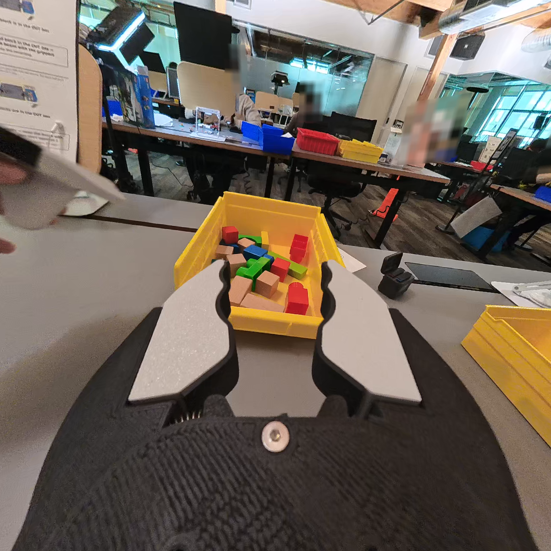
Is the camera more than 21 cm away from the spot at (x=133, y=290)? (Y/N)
Y
